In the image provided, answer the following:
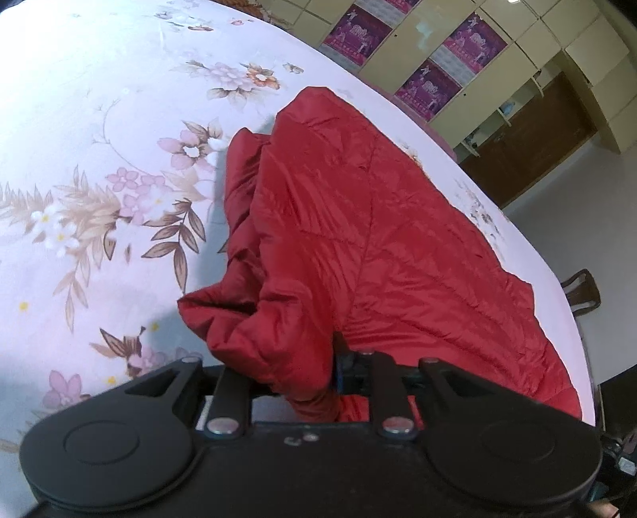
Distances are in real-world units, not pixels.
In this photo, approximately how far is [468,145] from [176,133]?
279.9 cm

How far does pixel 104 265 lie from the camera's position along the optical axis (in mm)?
146

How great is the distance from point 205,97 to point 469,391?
348mm

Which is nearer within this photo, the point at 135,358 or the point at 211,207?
the point at 135,358

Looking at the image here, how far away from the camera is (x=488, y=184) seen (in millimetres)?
2813

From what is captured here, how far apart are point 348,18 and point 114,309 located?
248.2 centimetres

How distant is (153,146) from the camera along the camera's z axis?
204 mm

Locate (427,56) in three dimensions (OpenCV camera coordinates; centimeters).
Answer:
(86.3, -167.5, 173.8)

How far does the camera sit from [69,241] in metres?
0.135

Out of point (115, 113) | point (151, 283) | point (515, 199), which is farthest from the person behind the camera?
point (515, 199)

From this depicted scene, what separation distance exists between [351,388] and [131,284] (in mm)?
135

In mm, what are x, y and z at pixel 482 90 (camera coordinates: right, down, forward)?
(1356, -1489, 1811)

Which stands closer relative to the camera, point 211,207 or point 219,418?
point 219,418

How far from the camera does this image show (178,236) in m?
0.185

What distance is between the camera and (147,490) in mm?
40

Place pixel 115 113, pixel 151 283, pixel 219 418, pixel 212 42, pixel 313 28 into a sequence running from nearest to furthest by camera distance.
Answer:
1. pixel 219 418
2. pixel 151 283
3. pixel 115 113
4. pixel 212 42
5. pixel 313 28

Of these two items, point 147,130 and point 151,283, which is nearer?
point 151,283

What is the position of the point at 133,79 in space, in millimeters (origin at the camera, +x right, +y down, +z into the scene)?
(-196, -207, 225)

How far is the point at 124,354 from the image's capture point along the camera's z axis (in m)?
0.131

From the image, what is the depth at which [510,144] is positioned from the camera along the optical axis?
2393 mm

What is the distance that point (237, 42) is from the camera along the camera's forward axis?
401mm

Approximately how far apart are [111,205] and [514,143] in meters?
3.384

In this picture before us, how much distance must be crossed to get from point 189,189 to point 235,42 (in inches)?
15.43
